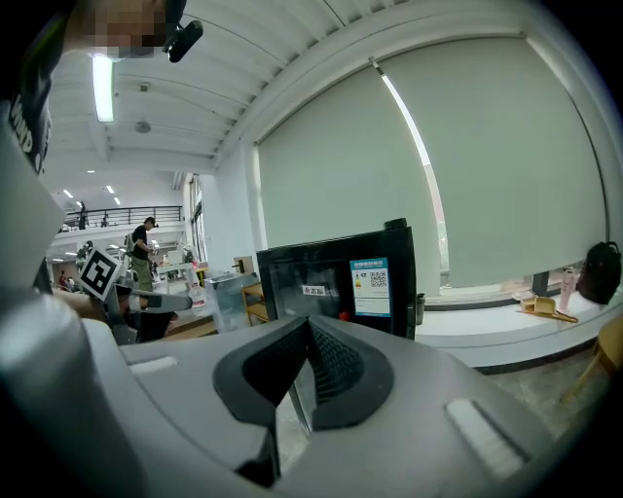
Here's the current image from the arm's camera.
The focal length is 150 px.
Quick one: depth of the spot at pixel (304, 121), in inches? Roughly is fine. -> Approximately 51 in.
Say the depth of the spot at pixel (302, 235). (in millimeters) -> About 1464 mm.
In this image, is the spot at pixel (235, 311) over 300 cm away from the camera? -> nope
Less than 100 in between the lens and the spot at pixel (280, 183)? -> yep
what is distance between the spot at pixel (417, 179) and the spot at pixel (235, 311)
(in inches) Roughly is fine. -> About 77 in apart.
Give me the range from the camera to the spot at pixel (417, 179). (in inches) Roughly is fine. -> Estimated at 32 in.
